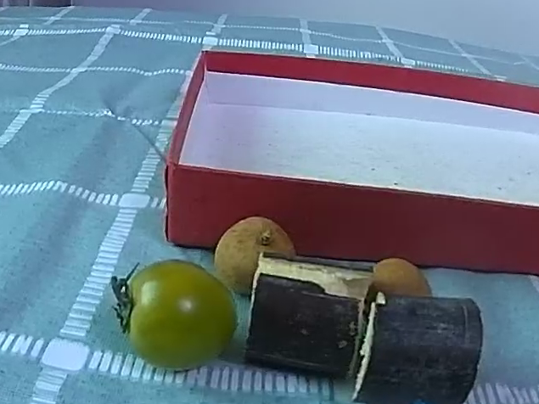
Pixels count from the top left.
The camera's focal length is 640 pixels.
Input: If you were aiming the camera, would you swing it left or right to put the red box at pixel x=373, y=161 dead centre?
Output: right
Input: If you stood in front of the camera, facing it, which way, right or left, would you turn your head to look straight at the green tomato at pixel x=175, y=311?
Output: right
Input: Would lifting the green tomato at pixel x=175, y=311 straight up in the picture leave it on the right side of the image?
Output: no
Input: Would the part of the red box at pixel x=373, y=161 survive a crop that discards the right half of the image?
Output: no
